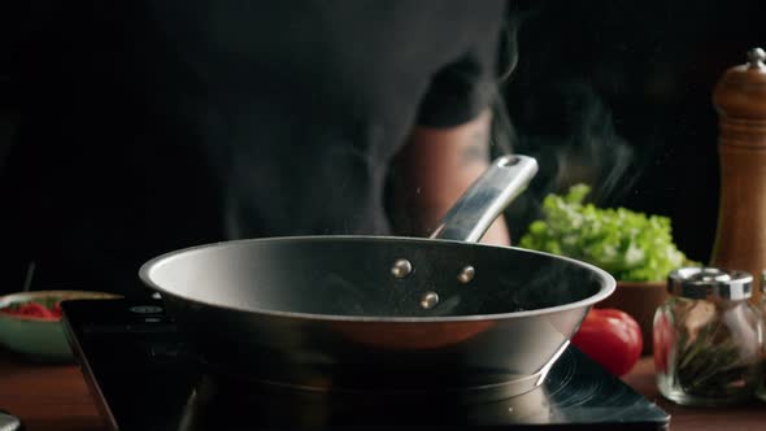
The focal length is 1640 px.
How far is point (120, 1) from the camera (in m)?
1.568
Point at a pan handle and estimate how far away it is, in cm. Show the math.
Location: (487, 199)
Endpoints: (431, 238), (531, 157)
Size in the image = √((531 − 431)² + (238 − 157)²) = 129 px
Actual size ≈ 8.6 cm
Depth = focal length × actual size ÷ size in the image = 1640 × 8.6 ÷ 129 = 109.3 cm
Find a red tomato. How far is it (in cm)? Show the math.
Location: (610, 339)
Endpoints: (584, 320), (638, 360)
Size in the image = √((638 − 584)² + (360 − 320)²) = 67 px
Actual size ≈ 4.7 cm
Depth = focal length × actual size ÷ size in the image = 1640 × 4.7 ÷ 67 = 115.0 cm
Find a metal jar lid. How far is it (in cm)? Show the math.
Location: (710, 283)
Endpoints: (667, 281), (752, 286)
Size in the image = √((752 − 667)² + (286 − 281)²) = 85 px
Actual size ≈ 5.5 cm
Depth = focal length × actual size ÷ size in the image = 1640 × 5.5 ÷ 85 = 106.1 cm
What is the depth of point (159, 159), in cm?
159.4
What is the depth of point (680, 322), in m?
1.082
